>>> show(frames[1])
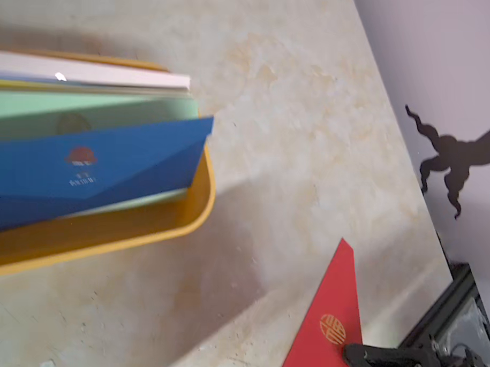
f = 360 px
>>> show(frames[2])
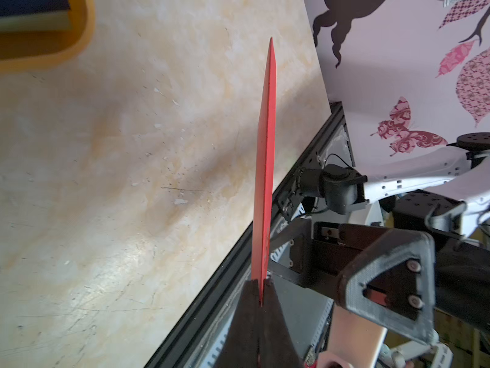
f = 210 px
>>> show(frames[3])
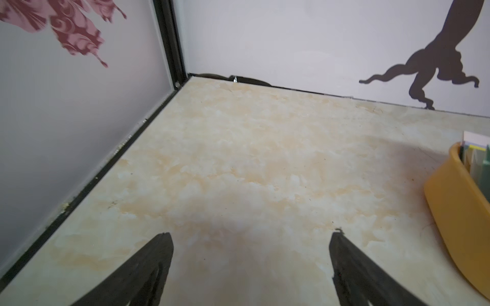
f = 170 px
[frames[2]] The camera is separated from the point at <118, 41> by 9.6 inches.
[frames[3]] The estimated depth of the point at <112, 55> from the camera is 11.2 inches.
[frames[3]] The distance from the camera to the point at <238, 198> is 8.2 inches.
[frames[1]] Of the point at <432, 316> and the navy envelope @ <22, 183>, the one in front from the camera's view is the navy envelope @ <22, 183>.
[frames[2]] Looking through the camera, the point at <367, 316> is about 4.5 inches away.
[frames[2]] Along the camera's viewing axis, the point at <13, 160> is 7.9 inches out.
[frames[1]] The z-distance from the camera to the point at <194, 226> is 14.4 inches.
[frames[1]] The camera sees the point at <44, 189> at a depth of 11.4 inches.
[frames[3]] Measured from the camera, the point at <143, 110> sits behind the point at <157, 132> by 3.0 inches.
